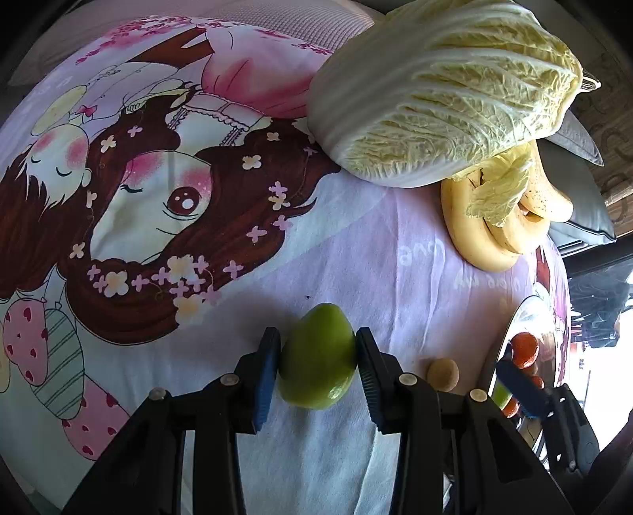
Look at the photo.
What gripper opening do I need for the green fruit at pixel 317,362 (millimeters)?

34mm

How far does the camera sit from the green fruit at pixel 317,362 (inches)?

3.9in

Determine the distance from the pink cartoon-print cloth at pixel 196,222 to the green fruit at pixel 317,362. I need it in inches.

3.8in

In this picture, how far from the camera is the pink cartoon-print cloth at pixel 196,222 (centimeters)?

12.2cm

